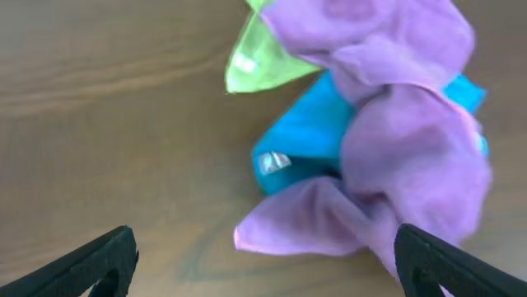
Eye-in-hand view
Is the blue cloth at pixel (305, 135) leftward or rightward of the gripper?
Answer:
Right, as far as I can tell.
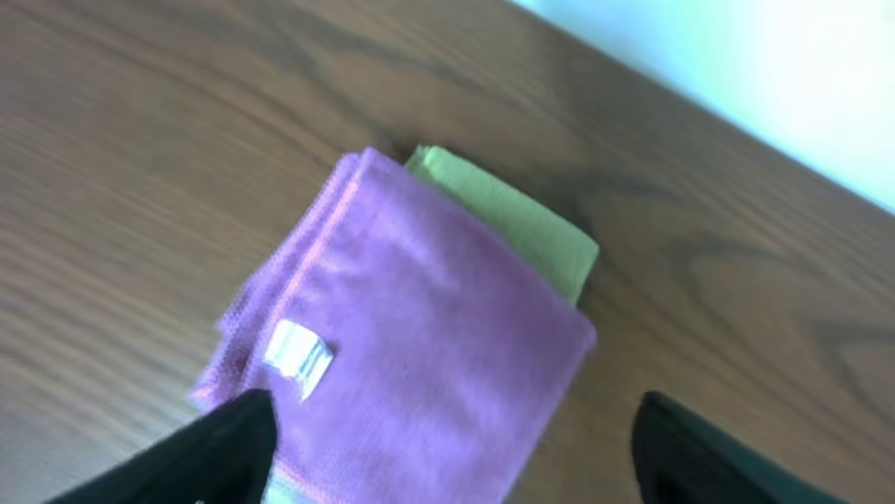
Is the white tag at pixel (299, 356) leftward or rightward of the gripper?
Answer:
Left, as far as I can tell.
